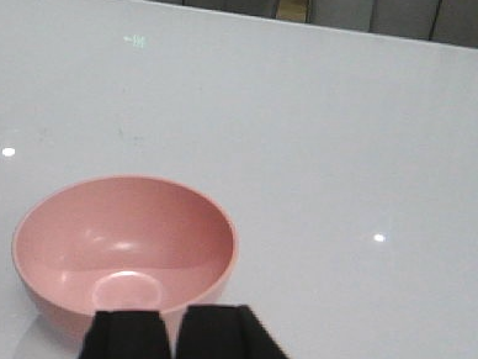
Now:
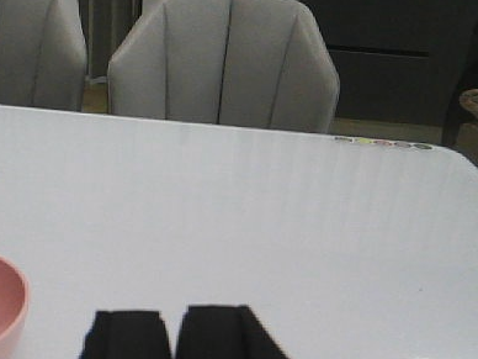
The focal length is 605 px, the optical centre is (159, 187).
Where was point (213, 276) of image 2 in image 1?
[426, 232]
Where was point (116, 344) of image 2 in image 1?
on the gripper
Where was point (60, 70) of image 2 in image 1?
out of view
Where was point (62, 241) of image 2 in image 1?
[261, 171]
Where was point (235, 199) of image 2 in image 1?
[458, 138]
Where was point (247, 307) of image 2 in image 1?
on the gripper
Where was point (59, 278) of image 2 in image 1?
[258, 214]
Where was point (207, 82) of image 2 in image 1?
out of view
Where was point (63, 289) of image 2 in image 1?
[262, 227]
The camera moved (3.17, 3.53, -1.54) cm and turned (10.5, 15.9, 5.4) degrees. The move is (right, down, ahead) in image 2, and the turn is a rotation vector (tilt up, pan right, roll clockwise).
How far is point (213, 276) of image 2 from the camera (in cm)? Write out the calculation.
Same point in image 1: (426, 232)
Lens distortion: small
Without the rotation = (426, 232) rotated by (-10.5, -15.9, -5.4) degrees = (255, 322)
Shift in y = 322 − 276 = 46 px
Pixels from centre = 322 − 187 = 135 px
Depth = (focal length × move down − pixels from centre × move ahead) / shift = (605 × 3.53 − 135 × (-1.54)) / 46 = (2135.65 − (-207.9)) / 46 = 2343.55 / 46 = 50.9 cm
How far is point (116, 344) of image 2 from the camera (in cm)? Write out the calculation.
Same point in image 1: it moves with the camera, so can't triangulate
Estimated depth ≈ 9.8 cm
